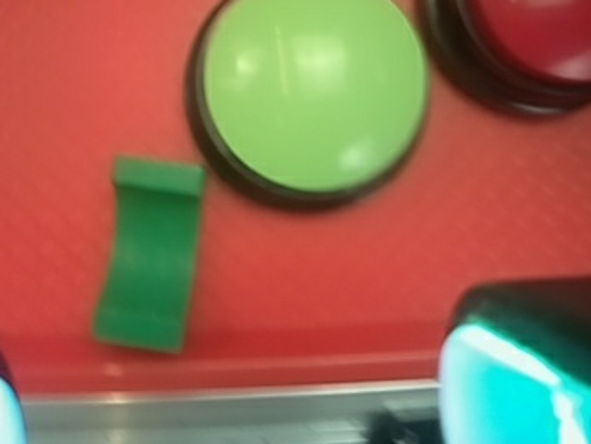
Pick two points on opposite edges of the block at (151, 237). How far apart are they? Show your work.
Physical size ≈ 6.4 cm
Opposite edges: (137, 347), (162, 161)
Size in pixels = sqrt((162 - 137)^2 + (347 - 161)^2) = 188 px
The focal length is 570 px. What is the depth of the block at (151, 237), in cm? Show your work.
Distance from the camera = focal length * physical size / size in pixels = 570 * 6.4 / 188 = 19.4 cm
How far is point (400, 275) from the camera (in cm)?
22.1
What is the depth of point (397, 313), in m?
0.221
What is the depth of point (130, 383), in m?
0.206
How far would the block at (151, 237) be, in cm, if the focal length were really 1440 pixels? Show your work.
Distance from the camera = focal length * physical size / size in pixels = 1440 * 6.4 / 188 = 49.0 cm
